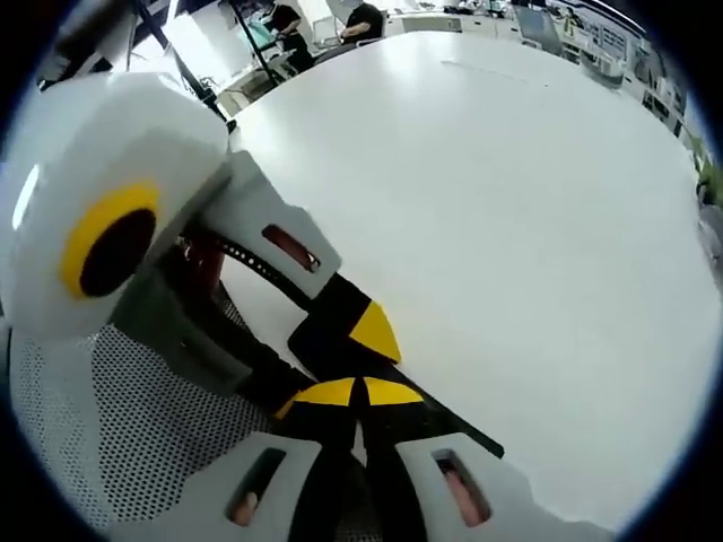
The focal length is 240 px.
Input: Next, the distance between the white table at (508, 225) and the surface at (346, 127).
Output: 10.1 inches
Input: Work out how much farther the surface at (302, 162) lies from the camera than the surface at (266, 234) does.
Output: 7.6 inches
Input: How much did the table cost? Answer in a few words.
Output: Can't tell from the photo
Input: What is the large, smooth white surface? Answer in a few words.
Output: A white tabletop
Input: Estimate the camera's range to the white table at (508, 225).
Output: 7.0 inches
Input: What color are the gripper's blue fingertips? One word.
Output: Yellow
